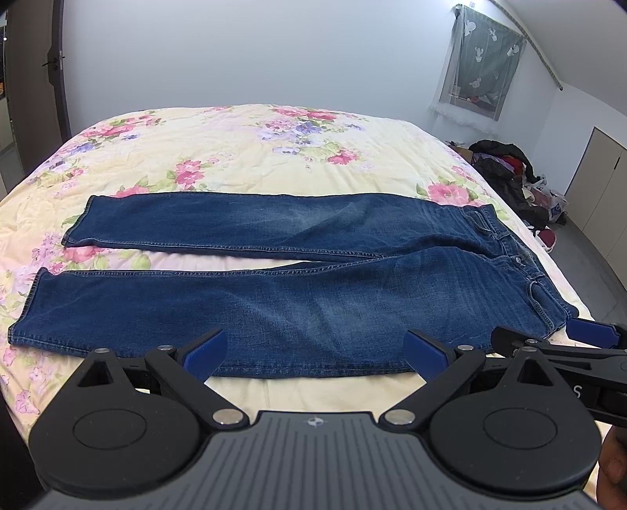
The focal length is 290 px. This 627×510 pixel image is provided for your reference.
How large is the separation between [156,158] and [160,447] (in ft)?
2.75

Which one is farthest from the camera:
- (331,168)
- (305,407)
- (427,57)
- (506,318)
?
(427,57)

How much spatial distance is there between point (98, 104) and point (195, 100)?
2.885ft

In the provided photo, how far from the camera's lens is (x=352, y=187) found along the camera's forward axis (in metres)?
0.68

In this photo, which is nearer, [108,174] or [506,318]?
[506,318]

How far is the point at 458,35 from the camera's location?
1.74 metres

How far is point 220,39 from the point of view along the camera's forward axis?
155.9 cm

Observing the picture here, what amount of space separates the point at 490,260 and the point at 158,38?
2389mm

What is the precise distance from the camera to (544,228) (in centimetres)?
174.9

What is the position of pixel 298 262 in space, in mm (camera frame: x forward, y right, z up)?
(480, -28, -2)

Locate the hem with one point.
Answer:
(24, 314)

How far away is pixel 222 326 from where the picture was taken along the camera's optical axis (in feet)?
1.21

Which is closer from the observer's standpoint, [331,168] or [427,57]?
[331,168]

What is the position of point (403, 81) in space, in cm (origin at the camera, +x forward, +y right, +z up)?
(202.7, 74.4, 150.2)

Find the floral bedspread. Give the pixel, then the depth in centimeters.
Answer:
(235, 157), 73.0 centimeters

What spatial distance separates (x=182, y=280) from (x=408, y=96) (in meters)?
2.45

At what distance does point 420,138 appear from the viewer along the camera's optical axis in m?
1.07

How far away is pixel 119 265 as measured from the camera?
1.364 ft

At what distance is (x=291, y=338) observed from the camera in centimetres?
35.8
